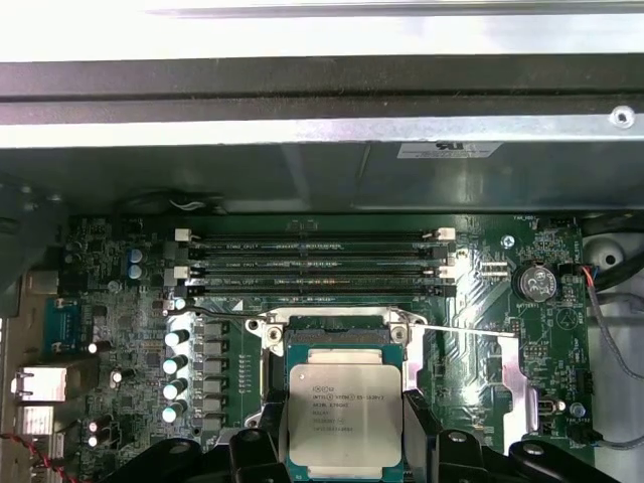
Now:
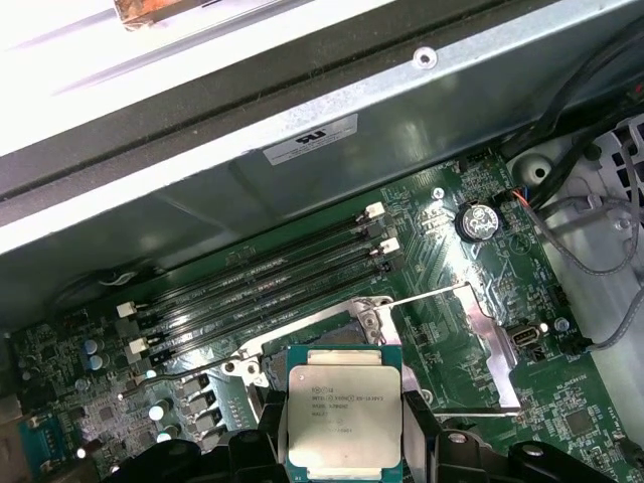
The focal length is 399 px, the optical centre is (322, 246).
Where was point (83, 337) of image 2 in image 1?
[130, 244]
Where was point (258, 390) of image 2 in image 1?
[271, 357]
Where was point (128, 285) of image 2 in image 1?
[189, 213]
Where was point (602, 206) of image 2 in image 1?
out of view
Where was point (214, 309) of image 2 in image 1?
[259, 266]
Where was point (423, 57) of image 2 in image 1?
[620, 116]
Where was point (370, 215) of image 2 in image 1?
[440, 237]
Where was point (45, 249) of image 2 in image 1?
[161, 153]
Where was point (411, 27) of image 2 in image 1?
[622, 83]
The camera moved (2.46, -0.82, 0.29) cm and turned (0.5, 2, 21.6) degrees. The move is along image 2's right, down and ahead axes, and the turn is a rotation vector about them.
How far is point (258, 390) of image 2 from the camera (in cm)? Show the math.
In image 1: (271, 357)
Lens distortion: small
Corrected for the turn = (271, 357) rotated by (-0.5, -2, -21.6) degrees = (302, 375)
Shift in x = 302 - 258 = 44 px
Pixels from centre = 302 - 322 = -20 px
Depth = (focal length × move right - pixels from centre × move ahead) / shift = (399 × 2.46 - (-20) × 0.29) / 44 = (981.54 - (-5.8)) / 44 = 987.34 / 44 = 22.4 cm
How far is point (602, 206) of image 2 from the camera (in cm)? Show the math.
In image 1: out of view, so can't triangulate
Depth by eye ≈ 23.9 cm
